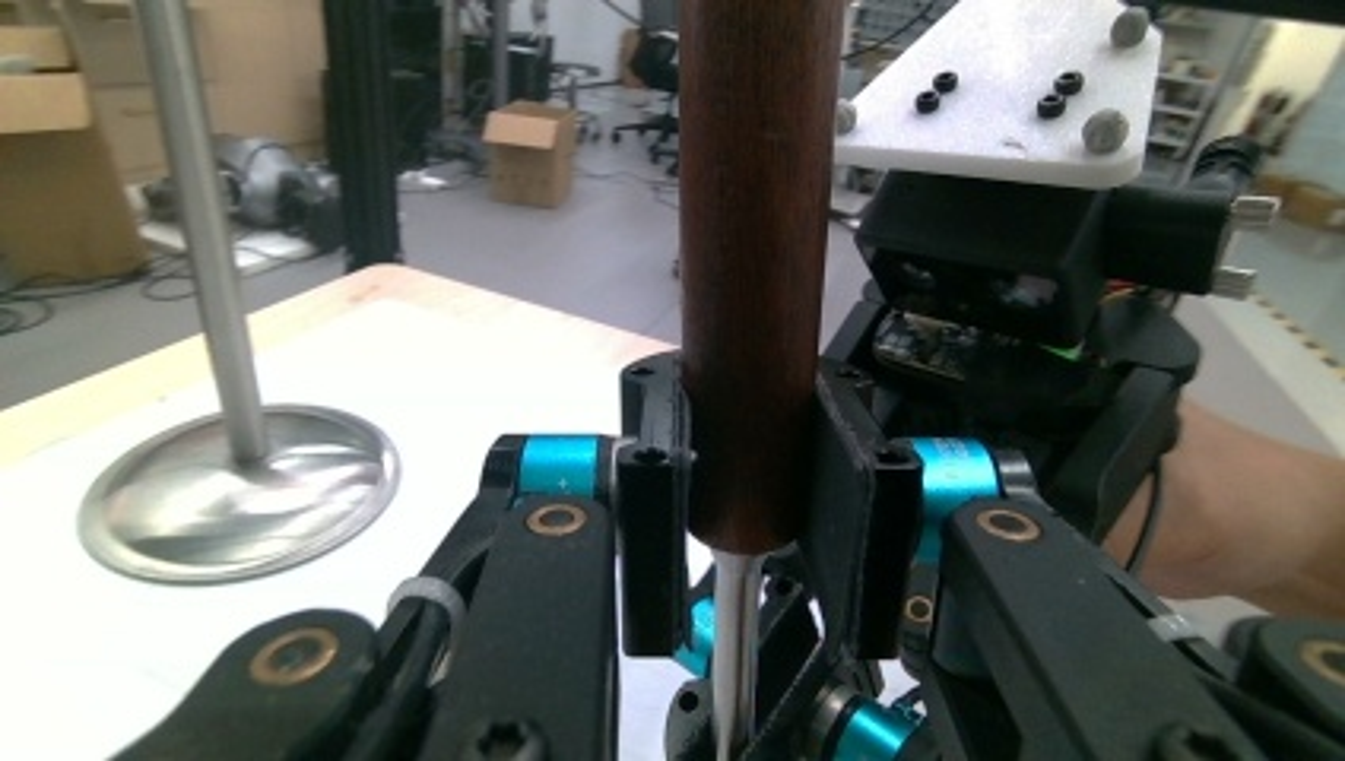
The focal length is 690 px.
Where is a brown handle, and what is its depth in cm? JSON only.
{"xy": [759, 52], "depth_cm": 7.3}
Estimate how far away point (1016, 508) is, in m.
0.071
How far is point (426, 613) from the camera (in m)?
0.061
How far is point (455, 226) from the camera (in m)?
2.564
